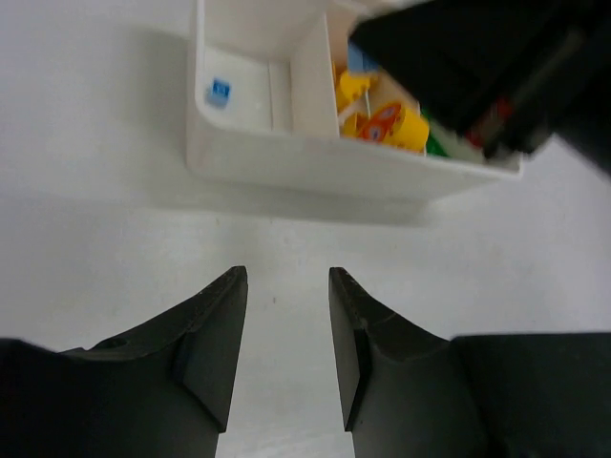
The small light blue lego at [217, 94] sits 29.5cm from the camera.
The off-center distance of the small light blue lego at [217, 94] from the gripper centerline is 6.5cm left.
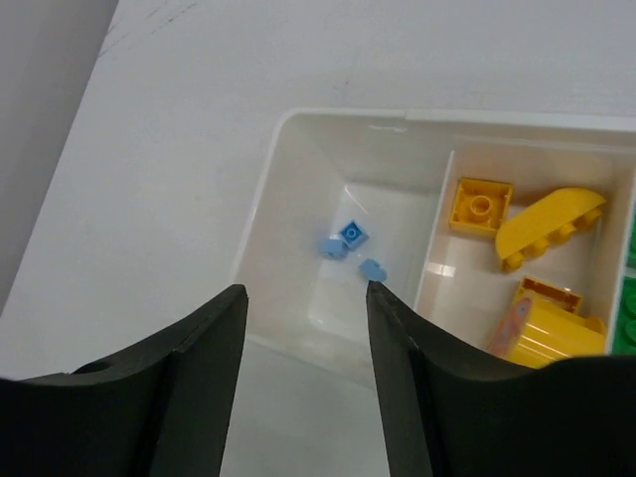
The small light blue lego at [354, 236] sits 29.5cm from the camera.
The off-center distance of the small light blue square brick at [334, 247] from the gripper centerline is 1.7cm right.
